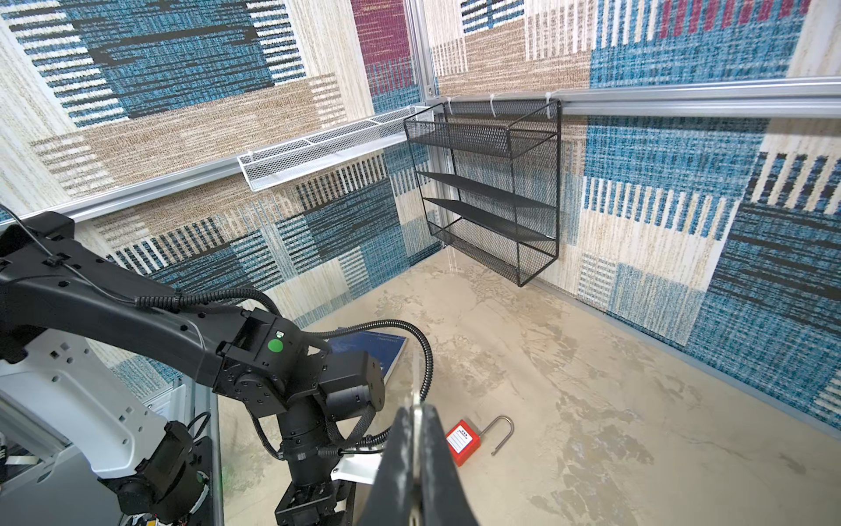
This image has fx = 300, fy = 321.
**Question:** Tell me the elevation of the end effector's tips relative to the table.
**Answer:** 38 centimetres

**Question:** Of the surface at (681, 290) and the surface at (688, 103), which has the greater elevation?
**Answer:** the surface at (688, 103)

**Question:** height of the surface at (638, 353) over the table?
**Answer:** 0 centimetres

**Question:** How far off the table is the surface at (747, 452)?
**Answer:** 0 centimetres

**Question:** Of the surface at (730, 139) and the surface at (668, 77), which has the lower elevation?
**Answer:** the surface at (730, 139)

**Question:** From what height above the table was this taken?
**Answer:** 47 centimetres

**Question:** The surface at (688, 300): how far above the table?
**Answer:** 8 centimetres

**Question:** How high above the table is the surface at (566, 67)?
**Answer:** 42 centimetres

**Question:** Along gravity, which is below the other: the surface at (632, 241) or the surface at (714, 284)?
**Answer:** the surface at (714, 284)

